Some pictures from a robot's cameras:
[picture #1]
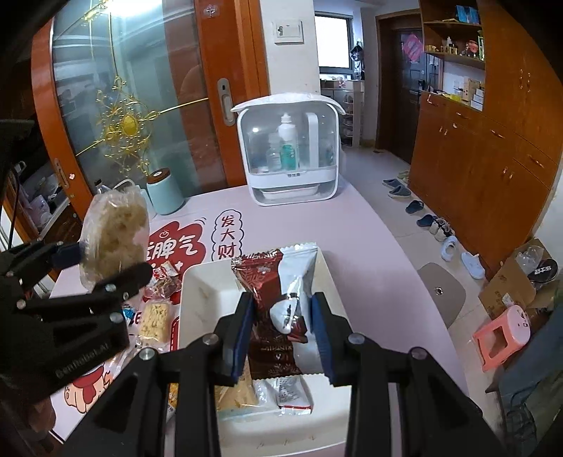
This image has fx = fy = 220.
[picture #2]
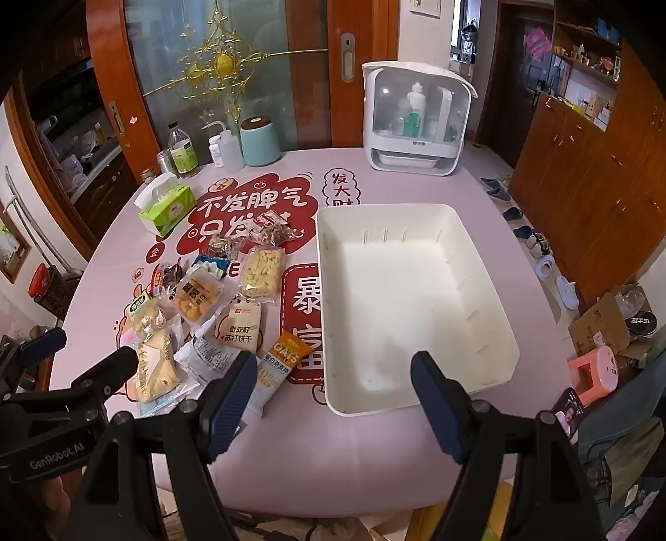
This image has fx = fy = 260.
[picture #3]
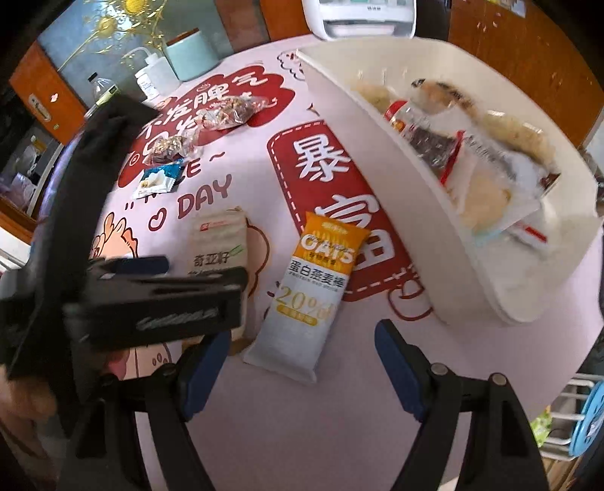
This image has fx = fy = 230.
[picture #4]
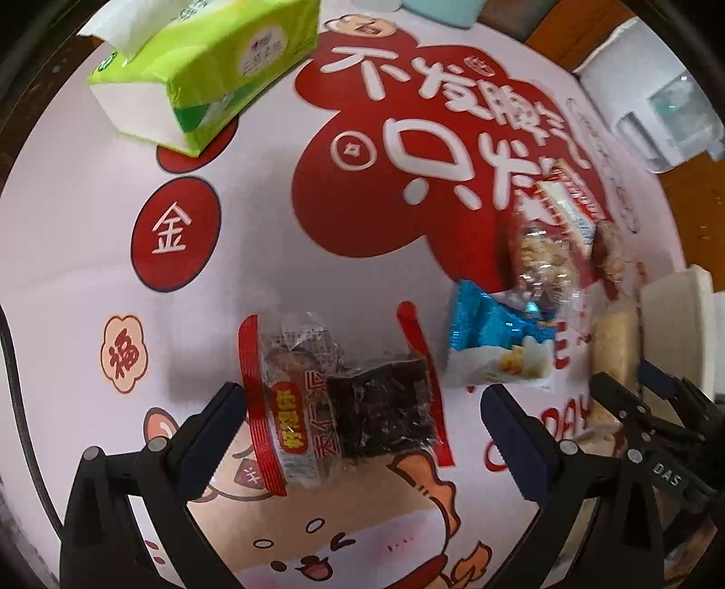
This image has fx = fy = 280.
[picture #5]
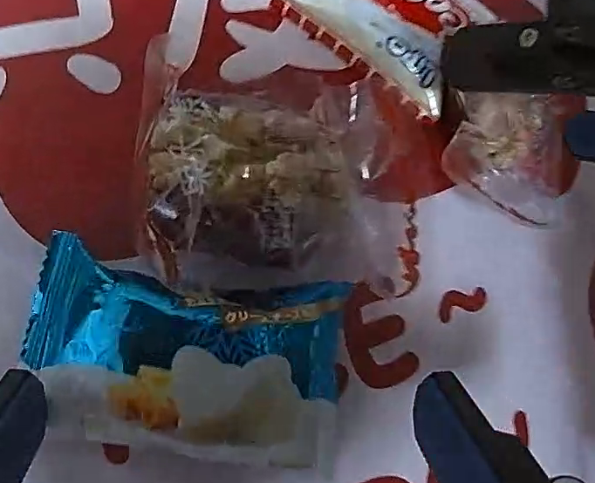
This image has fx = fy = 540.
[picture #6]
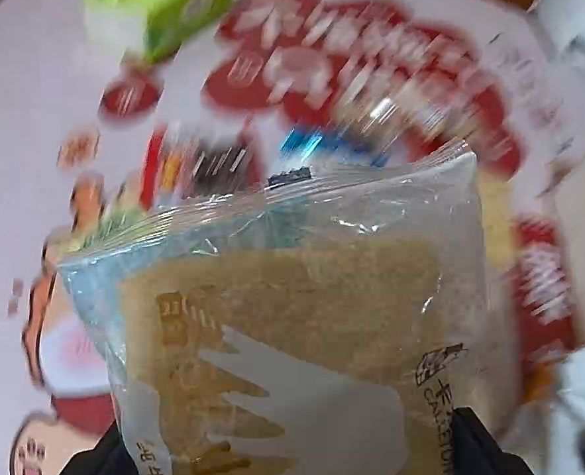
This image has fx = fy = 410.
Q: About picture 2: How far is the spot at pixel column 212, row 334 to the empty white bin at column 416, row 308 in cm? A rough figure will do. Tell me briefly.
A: About 31 cm, straight-line.
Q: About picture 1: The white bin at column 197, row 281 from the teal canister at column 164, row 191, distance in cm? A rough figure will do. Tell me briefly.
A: About 39 cm.
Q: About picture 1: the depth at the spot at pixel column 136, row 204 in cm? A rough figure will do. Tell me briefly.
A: Around 13 cm.
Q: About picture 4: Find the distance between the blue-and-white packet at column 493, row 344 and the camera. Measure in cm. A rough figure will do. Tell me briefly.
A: Maybe 12 cm.
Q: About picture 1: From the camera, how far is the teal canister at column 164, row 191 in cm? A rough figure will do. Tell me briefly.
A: The depth is 59 cm.
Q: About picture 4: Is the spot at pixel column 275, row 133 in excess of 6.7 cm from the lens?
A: Yes.
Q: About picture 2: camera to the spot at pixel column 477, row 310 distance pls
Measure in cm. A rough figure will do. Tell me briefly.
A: Its depth is about 34 cm.
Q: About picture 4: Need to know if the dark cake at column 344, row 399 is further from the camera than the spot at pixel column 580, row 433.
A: No.
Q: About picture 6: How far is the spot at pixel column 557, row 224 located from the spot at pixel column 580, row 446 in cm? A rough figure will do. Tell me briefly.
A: My estimate is 26 cm.
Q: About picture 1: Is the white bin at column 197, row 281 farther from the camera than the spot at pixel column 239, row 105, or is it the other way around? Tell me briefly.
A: The spot at pixel column 239, row 105 sits farther back.
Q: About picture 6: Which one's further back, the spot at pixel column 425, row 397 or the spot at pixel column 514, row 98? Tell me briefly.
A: That's the spot at pixel column 514, row 98.
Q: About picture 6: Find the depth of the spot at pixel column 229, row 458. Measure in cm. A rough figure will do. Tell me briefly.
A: 8 cm or so.
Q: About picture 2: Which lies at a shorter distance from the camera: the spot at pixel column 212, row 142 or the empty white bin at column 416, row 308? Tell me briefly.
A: The empty white bin at column 416, row 308 is in front.
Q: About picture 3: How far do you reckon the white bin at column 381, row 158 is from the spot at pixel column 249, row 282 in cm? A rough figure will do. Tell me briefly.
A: It comes to 14 cm.
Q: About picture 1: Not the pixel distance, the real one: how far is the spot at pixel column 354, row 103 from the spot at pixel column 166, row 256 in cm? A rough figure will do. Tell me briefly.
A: 306 cm or so.
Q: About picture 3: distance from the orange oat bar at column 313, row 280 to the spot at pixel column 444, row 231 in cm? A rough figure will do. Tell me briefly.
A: roughly 9 cm
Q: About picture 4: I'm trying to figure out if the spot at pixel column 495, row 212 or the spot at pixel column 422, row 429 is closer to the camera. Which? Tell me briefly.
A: That's the spot at pixel column 422, row 429.
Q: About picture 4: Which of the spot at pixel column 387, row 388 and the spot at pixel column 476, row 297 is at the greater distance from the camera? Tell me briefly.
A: Probably the spot at pixel column 476, row 297.
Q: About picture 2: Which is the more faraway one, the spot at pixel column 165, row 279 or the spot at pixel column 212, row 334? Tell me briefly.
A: the spot at pixel column 165, row 279
